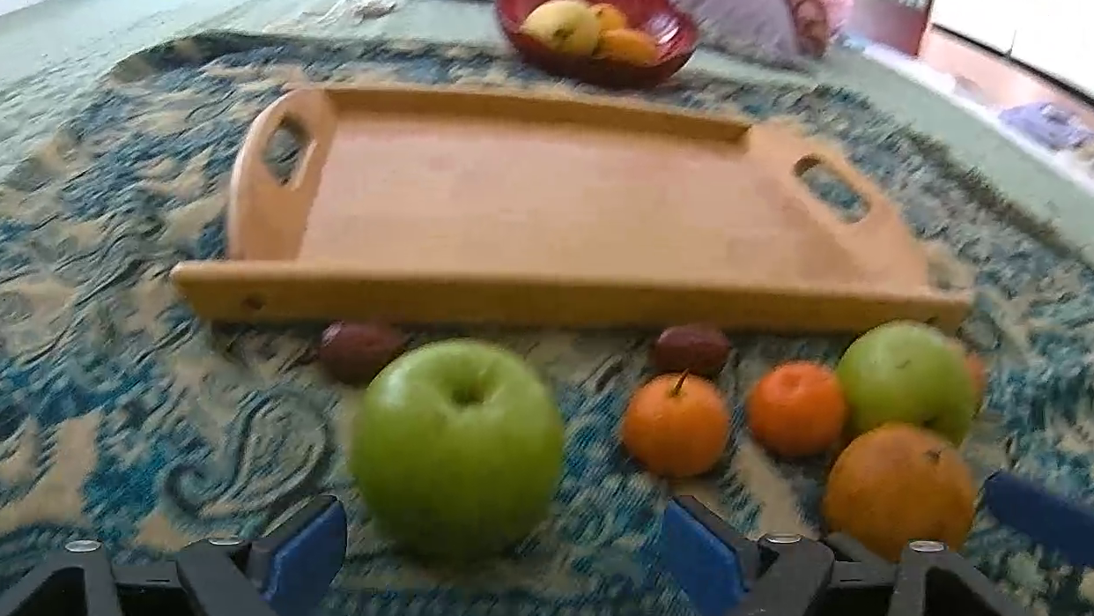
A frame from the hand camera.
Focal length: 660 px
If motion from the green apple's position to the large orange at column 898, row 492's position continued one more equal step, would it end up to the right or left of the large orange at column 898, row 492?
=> right
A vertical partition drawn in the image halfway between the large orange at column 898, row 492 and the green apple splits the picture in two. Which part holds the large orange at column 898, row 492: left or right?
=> right
